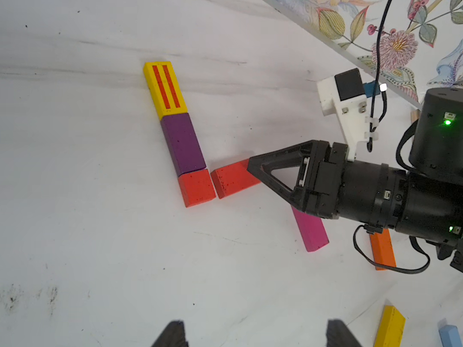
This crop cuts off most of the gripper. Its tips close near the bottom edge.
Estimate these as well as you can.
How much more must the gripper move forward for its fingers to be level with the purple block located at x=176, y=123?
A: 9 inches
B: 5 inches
A: 9 inches
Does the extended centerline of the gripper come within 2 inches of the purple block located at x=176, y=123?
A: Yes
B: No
B: No
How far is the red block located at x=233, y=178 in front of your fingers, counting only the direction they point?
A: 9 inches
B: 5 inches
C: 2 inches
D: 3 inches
A: 9 inches
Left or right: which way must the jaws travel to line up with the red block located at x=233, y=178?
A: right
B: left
B: left
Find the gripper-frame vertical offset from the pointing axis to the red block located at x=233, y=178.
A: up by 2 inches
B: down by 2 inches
B: down by 2 inches
